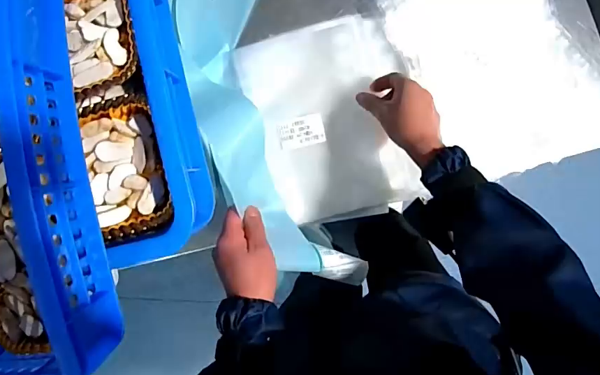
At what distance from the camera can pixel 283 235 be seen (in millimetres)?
474

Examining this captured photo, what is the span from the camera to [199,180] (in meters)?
0.410

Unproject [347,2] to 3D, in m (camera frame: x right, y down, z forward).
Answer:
(0.072, -0.275, 0.593)

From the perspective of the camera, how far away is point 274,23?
0.588 m

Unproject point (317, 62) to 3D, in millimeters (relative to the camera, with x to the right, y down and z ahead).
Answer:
(25, -170, 569)

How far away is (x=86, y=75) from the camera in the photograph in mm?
346

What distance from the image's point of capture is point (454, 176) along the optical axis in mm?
412

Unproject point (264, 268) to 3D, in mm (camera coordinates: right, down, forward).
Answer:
(-36, 82, 431)

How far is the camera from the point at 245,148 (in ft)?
1.518

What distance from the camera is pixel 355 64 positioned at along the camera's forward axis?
567mm

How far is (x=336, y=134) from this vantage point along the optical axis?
1.896ft

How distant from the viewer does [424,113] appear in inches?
18.22

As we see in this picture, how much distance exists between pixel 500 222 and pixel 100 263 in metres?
0.362
